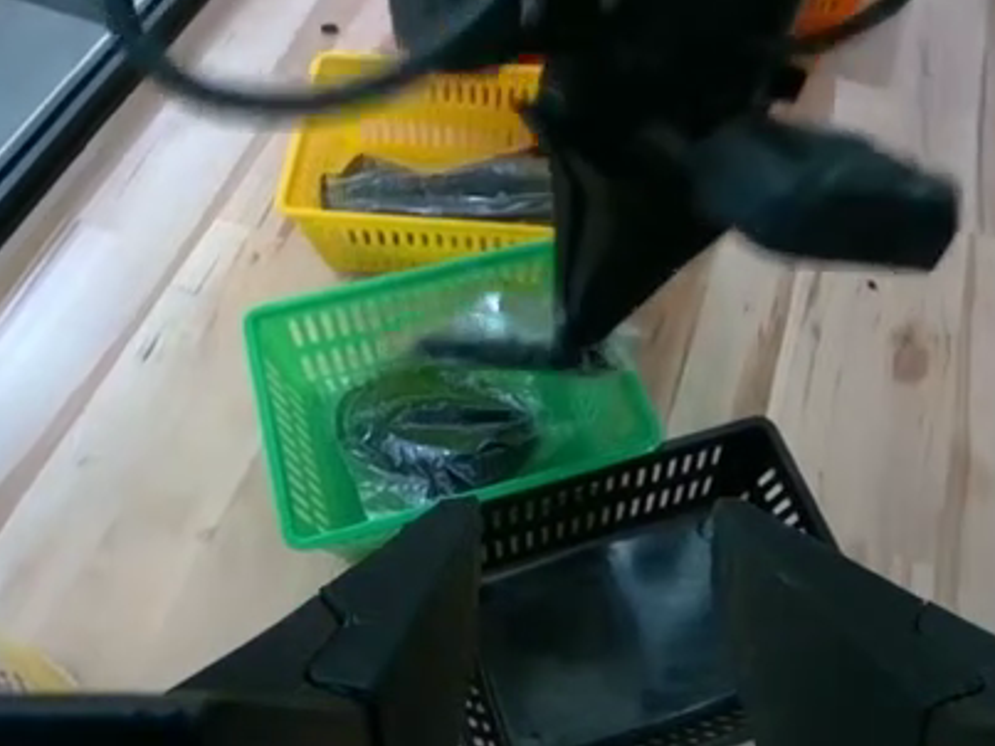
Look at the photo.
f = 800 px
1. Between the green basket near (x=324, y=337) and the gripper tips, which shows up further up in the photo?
The green basket near (x=324, y=337) is further up in the photo.
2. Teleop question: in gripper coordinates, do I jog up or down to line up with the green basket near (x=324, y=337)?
Move the gripper down.
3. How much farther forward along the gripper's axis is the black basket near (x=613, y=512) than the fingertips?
Something like 21.1 cm.
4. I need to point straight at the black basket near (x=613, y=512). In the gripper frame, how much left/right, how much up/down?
You'd move 2.7 cm to the right and 10.3 cm down.
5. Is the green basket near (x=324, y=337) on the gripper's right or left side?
Left, no doubt.
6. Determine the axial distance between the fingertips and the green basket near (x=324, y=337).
About 25.2 cm.
